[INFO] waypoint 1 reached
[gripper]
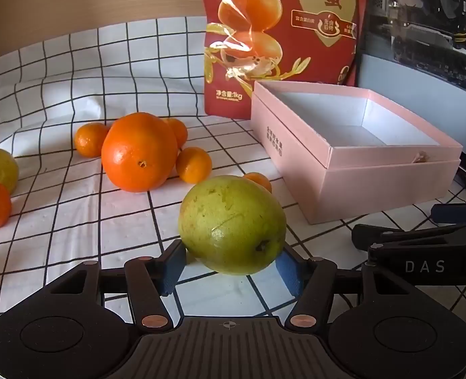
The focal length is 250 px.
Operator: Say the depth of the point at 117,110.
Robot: about 300 millimeters
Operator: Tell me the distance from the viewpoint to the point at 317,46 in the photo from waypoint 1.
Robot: about 303 millimeters
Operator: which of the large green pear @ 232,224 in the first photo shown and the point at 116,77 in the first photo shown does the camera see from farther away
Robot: the point at 116,77 in the first photo shown
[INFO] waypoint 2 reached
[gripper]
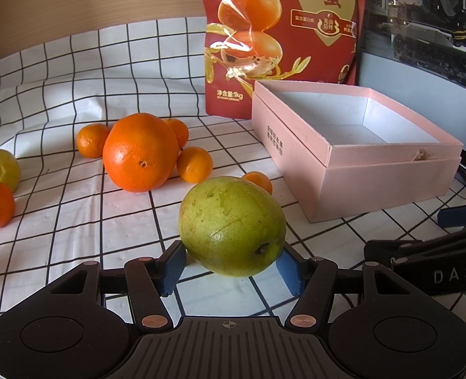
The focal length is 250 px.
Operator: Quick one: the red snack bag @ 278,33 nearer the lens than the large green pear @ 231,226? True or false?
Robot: false
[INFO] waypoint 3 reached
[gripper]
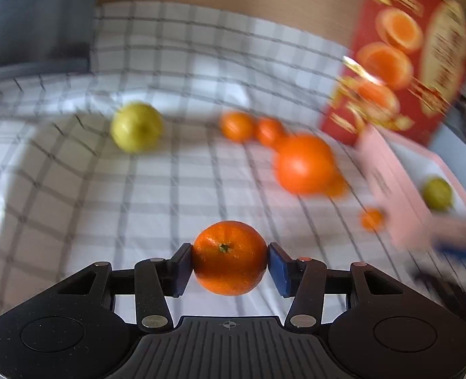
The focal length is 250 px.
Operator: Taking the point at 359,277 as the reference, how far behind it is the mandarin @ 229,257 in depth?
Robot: about 43 millimeters
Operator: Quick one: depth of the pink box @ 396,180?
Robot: about 278 millimeters
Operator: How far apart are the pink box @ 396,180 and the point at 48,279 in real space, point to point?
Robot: about 386 millimeters
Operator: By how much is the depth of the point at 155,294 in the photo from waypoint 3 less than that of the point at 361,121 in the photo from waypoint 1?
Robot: 285 millimeters
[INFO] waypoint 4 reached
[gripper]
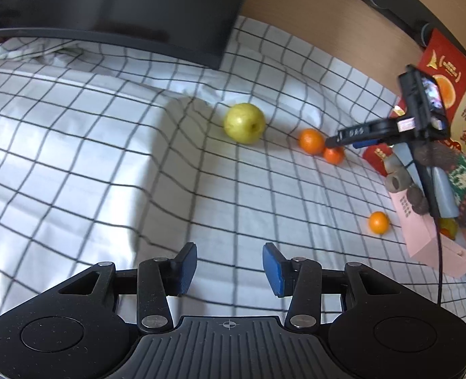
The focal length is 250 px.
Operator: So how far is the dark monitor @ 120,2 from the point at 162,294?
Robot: about 363 millimeters
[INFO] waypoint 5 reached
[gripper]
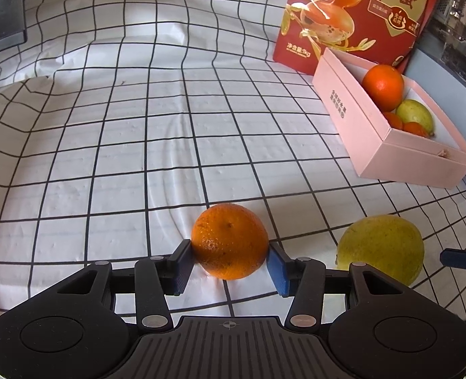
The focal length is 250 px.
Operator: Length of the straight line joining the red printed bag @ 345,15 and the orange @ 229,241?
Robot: about 367 millimeters
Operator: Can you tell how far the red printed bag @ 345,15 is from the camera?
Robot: about 283 millimeters
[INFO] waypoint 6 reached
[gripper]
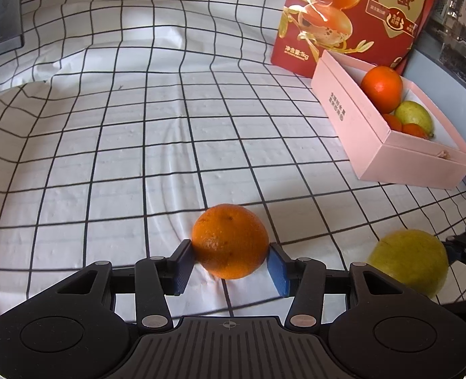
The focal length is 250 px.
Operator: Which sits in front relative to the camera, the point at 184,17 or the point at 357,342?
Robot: the point at 357,342
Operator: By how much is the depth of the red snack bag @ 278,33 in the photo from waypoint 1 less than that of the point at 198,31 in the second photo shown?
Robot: 55 millimeters
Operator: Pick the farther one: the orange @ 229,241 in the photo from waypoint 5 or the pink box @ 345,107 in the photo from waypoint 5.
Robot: the pink box
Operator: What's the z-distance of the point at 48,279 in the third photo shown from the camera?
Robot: about 147 millimeters
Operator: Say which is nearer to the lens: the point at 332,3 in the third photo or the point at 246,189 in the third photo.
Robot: the point at 246,189 in the third photo
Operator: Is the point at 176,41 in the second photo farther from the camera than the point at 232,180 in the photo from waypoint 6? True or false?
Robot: true
